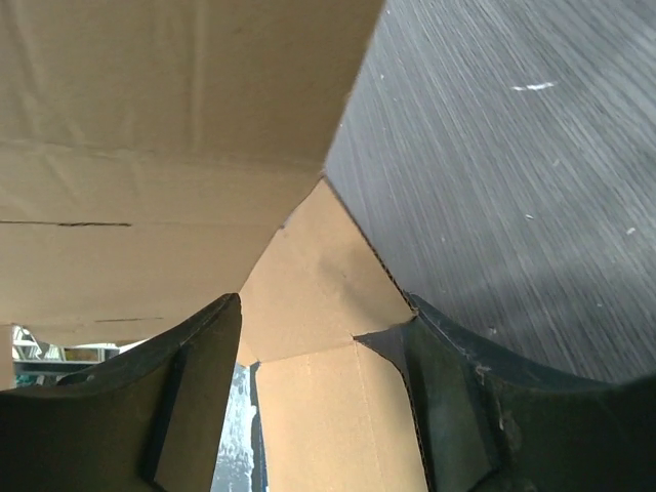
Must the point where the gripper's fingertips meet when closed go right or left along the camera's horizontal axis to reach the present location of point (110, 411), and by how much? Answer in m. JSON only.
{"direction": "left", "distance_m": 0.030}

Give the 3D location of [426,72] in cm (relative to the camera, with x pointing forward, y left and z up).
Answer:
(26.6, -6.9, 11.8)

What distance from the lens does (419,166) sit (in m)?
0.26

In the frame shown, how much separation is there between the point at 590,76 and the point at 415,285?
13.6cm

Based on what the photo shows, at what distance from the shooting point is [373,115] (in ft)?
1.08

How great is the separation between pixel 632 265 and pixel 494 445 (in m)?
0.11

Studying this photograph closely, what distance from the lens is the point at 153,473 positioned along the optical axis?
75 millimetres

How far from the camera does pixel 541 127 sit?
0.583ft

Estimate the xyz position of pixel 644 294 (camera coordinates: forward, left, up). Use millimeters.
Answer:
(132, -107, -15)

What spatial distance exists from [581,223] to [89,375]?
168 mm

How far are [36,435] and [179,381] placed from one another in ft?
0.12

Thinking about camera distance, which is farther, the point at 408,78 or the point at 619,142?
the point at 408,78

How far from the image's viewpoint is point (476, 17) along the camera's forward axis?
227 mm

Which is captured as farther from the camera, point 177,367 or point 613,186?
point 613,186

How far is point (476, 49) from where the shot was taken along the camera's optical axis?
0.22 meters

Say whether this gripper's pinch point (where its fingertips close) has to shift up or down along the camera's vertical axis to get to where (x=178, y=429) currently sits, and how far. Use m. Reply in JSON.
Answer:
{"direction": "down", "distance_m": 0.021}

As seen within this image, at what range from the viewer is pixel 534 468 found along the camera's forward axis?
0.06 m

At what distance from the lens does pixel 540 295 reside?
6.58 inches

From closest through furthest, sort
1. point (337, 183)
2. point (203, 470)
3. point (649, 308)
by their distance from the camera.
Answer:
point (203, 470) → point (649, 308) → point (337, 183)

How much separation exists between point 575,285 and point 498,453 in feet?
0.37

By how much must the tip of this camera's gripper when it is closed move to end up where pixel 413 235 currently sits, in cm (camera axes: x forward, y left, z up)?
(10.6, -6.0, 2.8)

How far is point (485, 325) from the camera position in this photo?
19.2cm

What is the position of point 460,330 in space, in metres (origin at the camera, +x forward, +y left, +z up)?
(0.103, -0.035, -0.020)

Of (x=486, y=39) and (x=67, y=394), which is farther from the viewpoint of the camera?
(x=486, y=39)

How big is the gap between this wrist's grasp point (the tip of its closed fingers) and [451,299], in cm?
9.8

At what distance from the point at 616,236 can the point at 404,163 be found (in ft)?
0.50

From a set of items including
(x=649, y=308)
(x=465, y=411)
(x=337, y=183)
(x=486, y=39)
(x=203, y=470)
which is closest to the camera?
(x=465, y=411)
